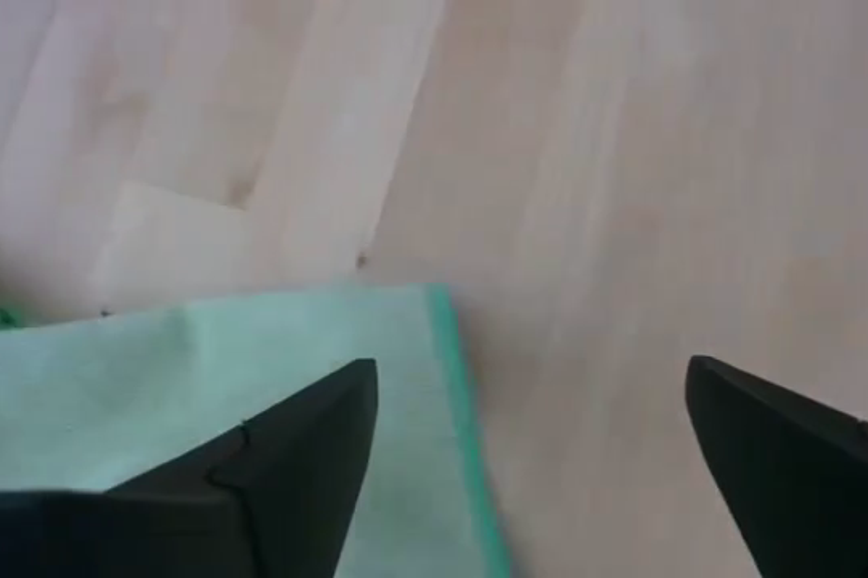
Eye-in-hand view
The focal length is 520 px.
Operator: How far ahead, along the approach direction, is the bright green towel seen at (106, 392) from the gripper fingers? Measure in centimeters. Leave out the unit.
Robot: 4.8
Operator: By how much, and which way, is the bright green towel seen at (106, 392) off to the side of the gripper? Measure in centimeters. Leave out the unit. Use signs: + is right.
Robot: -13.3
